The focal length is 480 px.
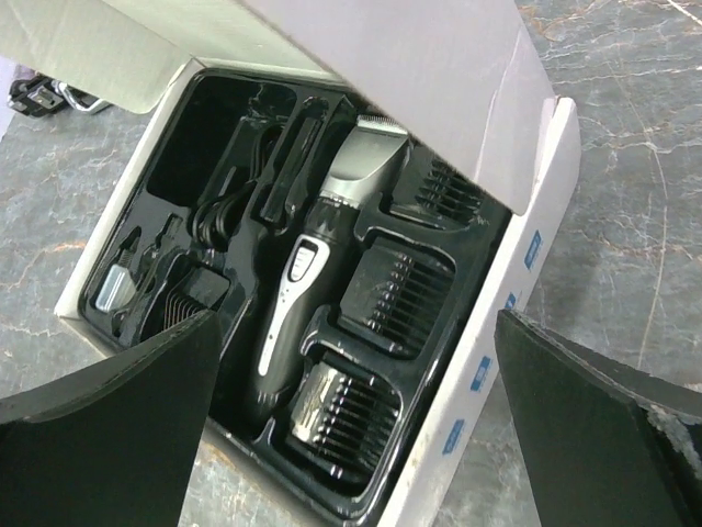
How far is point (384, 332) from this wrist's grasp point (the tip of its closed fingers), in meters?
0.07

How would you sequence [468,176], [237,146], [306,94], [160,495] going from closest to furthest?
[160,495] → [468,176] → [306,94] → [237,146]

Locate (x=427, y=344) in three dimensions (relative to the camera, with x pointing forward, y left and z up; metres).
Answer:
(0.195, -0.032, -0.033)

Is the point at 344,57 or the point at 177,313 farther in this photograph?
the point at 177,313

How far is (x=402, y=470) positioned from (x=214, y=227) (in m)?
0.18

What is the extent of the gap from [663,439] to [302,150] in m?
0.24

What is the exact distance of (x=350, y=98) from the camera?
26.9cm

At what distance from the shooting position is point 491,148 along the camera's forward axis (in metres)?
0.16

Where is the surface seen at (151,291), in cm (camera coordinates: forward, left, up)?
(29.3, 12.2, -1.7)

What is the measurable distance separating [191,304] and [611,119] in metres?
0.25

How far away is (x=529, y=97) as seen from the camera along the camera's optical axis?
173 millimetres

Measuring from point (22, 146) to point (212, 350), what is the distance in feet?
1.93

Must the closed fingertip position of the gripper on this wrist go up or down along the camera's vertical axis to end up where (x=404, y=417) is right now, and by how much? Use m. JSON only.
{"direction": "down", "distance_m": 0.044}

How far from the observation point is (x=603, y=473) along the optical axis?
0.08 metres

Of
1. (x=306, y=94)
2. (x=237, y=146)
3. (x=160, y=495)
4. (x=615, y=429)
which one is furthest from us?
(x=237, y=146)

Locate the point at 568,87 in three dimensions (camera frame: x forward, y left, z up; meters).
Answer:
(0.256, -0.120, 0.097)

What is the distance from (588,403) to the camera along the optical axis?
0.09m

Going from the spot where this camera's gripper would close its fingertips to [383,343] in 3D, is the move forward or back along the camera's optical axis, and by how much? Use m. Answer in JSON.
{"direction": "forward", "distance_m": 0.062}

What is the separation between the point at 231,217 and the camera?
0.29 m

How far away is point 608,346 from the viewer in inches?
8.25

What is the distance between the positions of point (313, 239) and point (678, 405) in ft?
0.63

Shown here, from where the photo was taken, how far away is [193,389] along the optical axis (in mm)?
125

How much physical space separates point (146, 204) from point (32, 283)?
240mm

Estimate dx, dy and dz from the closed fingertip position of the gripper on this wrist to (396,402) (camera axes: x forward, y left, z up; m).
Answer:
(0.046, -0.017, -0.040)

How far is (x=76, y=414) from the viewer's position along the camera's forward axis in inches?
2.97

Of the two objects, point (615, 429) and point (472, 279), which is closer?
point (615, 429)
